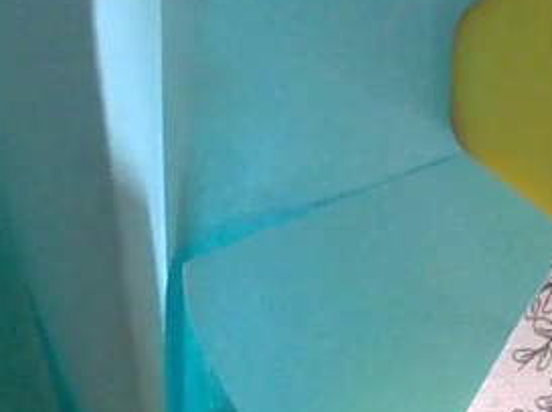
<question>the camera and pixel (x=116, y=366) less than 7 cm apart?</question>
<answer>No.</answer>
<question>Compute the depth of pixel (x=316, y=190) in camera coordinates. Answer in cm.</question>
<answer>The camera is 10.0 cm from pixel (x=316, y=190).</answer>
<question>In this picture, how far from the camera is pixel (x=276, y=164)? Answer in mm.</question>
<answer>It's roughly 98 mm from the lens.</answer>
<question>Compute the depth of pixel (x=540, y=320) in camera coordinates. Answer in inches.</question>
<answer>It's roughly 4.6 in from the lens.</answer>
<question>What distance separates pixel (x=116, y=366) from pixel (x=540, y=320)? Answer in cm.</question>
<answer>Roughly 6.2 cm.</answer>
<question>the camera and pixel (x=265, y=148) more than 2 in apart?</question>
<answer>Yes.</answer>
